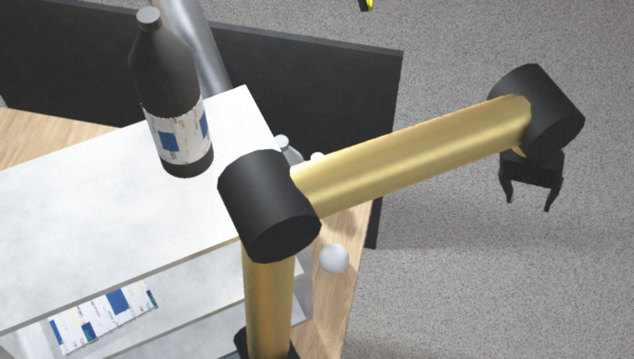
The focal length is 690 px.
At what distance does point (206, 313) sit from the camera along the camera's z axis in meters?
1.22

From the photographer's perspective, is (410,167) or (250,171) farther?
(410,167)

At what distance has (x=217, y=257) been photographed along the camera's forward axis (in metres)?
1.28

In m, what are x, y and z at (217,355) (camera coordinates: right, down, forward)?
(-0.202, 0.359, 1.411)

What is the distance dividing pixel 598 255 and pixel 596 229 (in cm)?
10.3

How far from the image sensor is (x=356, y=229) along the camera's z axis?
1.59 metres

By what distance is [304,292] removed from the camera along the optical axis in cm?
134.8

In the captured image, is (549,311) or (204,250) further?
(549,311)

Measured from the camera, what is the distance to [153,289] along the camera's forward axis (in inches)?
49.22

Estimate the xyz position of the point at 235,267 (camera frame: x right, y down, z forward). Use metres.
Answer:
(-0.149, 0.162, 1.273)

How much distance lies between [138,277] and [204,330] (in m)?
0.45

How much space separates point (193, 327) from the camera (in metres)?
1.44

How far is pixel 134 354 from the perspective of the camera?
1.41 metres

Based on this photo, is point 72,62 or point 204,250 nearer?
point 204,250

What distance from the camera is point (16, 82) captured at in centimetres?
205.7

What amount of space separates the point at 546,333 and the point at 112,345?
1553mm

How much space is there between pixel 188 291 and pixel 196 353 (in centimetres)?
22.7
